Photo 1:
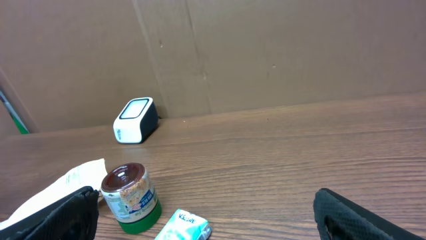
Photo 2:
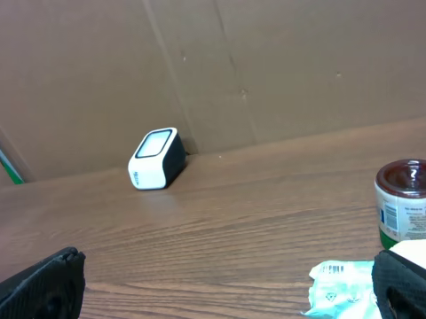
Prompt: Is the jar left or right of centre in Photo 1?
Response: Left

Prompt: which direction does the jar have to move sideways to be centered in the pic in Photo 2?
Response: Left

